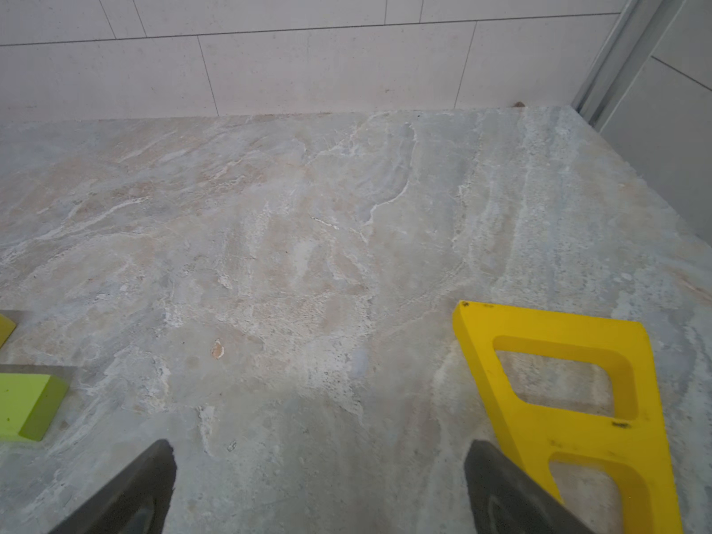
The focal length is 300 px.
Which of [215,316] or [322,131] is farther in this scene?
[322,131]

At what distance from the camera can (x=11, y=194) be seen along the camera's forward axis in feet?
0.899

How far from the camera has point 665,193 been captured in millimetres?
271

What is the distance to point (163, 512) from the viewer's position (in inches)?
3.04

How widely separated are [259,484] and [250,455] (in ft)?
0.044

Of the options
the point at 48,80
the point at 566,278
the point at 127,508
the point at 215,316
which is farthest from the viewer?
the point at 48,80

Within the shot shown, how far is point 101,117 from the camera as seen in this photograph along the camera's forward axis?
37.9cm

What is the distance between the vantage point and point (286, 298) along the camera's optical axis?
208 millimetres

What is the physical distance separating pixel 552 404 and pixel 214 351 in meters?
0.195

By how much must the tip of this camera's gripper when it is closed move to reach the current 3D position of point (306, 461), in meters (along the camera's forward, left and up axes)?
(0.054, 0.015, -0.037)

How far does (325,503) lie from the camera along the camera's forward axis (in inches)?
5.32

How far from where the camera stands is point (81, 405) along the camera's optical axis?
0.154m

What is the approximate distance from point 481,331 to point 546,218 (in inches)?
5.76

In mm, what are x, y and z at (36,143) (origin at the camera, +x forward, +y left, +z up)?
(341, 406, 148)

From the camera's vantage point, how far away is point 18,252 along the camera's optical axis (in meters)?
0.225

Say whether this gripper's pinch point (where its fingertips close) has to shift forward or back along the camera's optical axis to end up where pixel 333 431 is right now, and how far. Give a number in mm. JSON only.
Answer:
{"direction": "forward", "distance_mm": 63}

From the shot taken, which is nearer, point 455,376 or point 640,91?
point 455,376

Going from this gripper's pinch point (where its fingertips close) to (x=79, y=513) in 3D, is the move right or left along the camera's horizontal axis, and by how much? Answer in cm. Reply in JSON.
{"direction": "left", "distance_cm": 5.0}

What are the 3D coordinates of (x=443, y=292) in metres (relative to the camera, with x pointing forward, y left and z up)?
(0.218, -0.060, -0.018)

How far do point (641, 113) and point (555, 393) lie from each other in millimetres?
276

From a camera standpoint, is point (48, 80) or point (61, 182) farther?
point (48, 80)

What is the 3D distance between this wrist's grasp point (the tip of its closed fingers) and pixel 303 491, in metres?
0.066

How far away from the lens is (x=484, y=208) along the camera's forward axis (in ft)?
0.922

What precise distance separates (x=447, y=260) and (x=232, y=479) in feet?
0.635

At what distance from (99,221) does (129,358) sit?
0.154 m

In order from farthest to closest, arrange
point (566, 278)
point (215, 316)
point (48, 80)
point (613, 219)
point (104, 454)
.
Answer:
point (48, 80)
point (613, 219)
point (566, 278)
point (215, 316)
point (104, 454)

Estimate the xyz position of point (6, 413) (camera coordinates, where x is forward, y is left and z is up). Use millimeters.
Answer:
(134, 187, -72)
